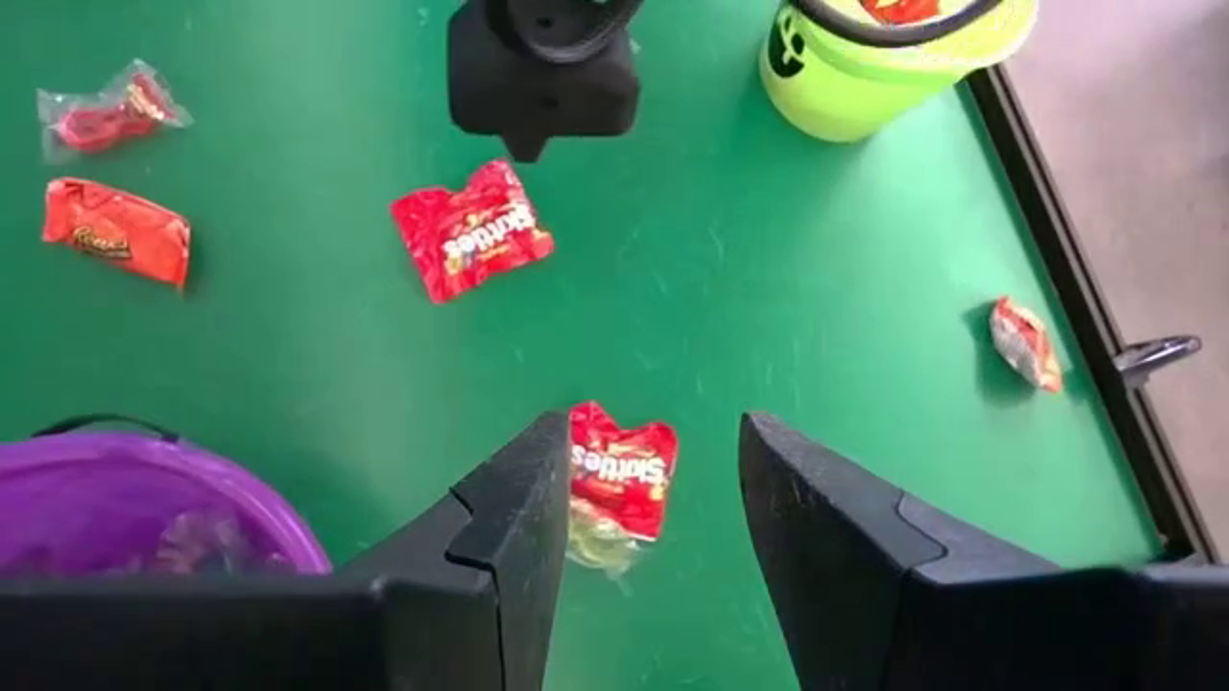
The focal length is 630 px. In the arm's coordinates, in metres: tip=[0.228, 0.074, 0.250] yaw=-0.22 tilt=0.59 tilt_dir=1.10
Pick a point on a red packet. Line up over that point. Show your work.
Red packet: at (104, 221)
Spot straight below the gripper: (554, 465)
Offset right in the image ≈ -0.241 m
Offset up in the image ≈ 0.122 m
Image right, in the arm's axes = (cos(yaw), sin(yaw)) = (cos(-0.22), sin(-0.22)) = (0.976, -0.218)
Image up, in the arm's axes = (-sin(yaw), cos(yaw)) = (0.218, 0.976)
Move = offset right × image right + offset up × image up = -0.241 × (0.976, -0.218) + 0.122 × (0.218, 0.976) = (-0.209, 0.172) m
Target = tip + move = (0.228, 0.074) + (-0.209, 0.172) = (0.019, 0.246) m
Length of the move = √((-0.209)² + 0.172²) = 0.271 m
Lined up to begin with (within 0.02 m)? 0.271 ≥ 0.02, so no
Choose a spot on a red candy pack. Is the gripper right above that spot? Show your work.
Red candy pack: at (475, 237)
Spot straight below the gripper: (554, 465)
Offset right in the image ≈ -0.051 m
Offset up in the image ≈ 0.132 m
Image right, in the arm's axes = (cos(yaw), sin(yaw)) = (cos(-0.22), sin(-0.22)) = (0.976, -0.218)
Image up, in the arm's axes = (-sin(yaw), cos(yaw)) = (0.218, 0.976)
Move = offset right × image right + offset up × image up = -0.051 × (0.976, -0.218) + 0.132 × (0.218, 0.976) = (-0.021, 0.140) m
Target = tip + move = (0.228, 0.074) + (-0.021, 0.140) = (0.207, 0.214) m
Length of the move = √((-0.021)² + 0.140²) = 0.142 m
Lined up (within 0.02 m)? 0.142 ≥ 0.02, so no
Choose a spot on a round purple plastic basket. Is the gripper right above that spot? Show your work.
Round purple plastic basket: at (96, 486)
Spot straight below the gripper: (554, 465)
Offset right in the image ≈ -0.183 m
Offset up in the image ≈ -0.011 m
Image right, in the arm's axes = (cos(yaw), sin(yaw)) = (cos(-0.22), sin(-0.22)) = (0.976, -0.218)
Image up, in the arm's axes = (-sin(yaw), cos(yaw)) = (0.218, 0.976)
Move = offset right × image right + offset up × image up = -0.183 × (0.976, -0.218) + (-0.011) × (0.218, 0.976) = (-0.181, 0.029) m
Target = tip + move = (0.228, 0.074) + (-0.181, 0.029) = (0.047, 0.103) m
Length of the move = √((-0.181)² + 0.029²) = 0.183 m
Lined up (within 0.02 m)? 0.183 ≥ 0.02, so no
